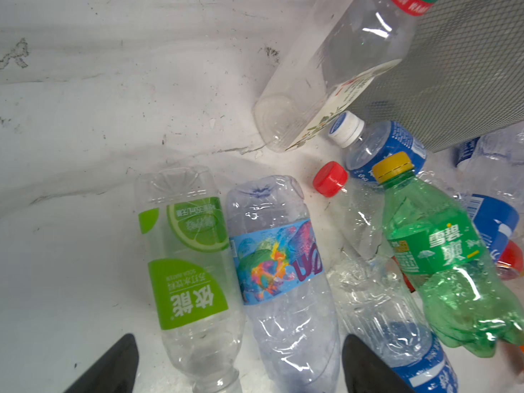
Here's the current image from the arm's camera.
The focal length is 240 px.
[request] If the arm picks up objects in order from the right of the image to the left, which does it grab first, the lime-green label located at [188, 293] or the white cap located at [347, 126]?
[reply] the white cap
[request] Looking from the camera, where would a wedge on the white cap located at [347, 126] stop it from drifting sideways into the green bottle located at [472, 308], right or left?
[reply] right
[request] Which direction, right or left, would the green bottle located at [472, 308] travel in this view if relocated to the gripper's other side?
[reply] left
